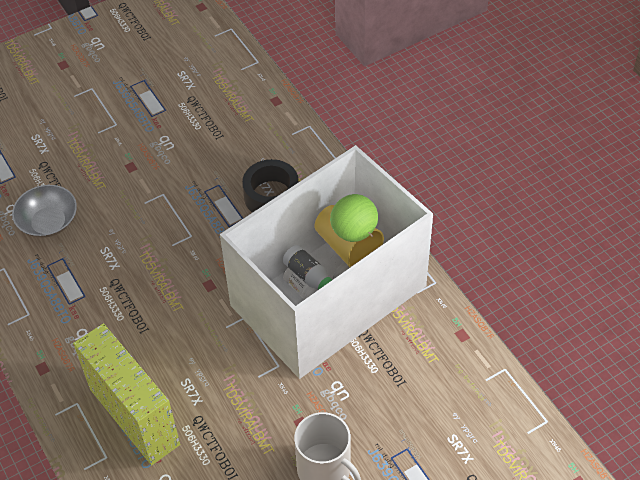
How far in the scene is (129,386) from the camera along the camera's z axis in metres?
1.867

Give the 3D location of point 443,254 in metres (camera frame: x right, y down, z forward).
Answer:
(0.337, 0.040, 3.202)

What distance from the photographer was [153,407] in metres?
1.845

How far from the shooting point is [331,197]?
2.120 metres

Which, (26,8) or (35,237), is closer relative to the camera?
(35,237)

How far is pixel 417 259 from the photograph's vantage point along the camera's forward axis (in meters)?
2.057

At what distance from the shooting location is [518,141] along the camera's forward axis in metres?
3.433

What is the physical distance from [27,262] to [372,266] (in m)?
0.686

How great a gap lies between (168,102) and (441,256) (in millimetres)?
1049

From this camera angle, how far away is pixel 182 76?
248.3 centimetres

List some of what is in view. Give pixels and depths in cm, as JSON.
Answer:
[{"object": "bowl", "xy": [44, 210], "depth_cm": 227.5}, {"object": "box", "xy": [127, 393], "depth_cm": 186.0}]

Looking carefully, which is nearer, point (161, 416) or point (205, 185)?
point (161, 416)

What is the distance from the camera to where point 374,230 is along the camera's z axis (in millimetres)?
2056

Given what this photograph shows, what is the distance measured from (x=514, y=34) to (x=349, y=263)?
1.858 metres

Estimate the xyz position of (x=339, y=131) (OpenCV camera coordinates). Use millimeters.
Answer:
(58, -321, 3470)

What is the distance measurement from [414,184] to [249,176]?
3.815ft

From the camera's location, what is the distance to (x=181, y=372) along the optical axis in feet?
6.765

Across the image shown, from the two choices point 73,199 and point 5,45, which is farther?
point 5,45
